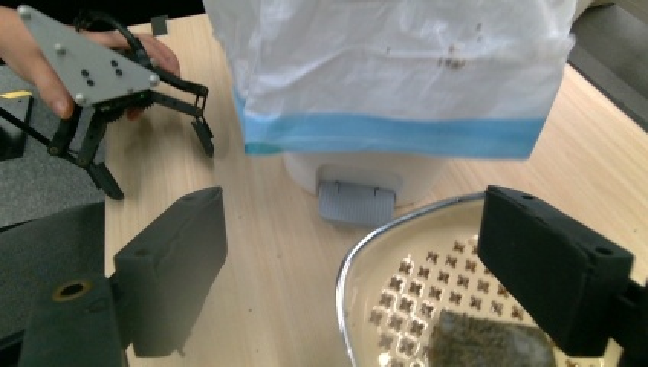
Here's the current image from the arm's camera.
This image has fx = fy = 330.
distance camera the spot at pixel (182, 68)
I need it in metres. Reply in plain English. The estimated depth of the spot at pixel (182, 68) from the camera is 0.438 m.
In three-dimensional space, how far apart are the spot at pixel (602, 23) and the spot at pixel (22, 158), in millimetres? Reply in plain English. As the crow flies, the spot at pixel (602, 23) to the spot at pixel (22, 158) is 2592 mm.
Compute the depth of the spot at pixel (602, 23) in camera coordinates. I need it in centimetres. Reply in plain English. The depth of the spot at pixel (602, 23) is 164.3 cm.
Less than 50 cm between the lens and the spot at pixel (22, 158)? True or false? False.
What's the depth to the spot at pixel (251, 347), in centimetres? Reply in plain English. The z-distance from the camera to the spot at pixel (251, 347) is 26.1 cm.
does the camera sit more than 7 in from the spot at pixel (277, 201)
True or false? True.
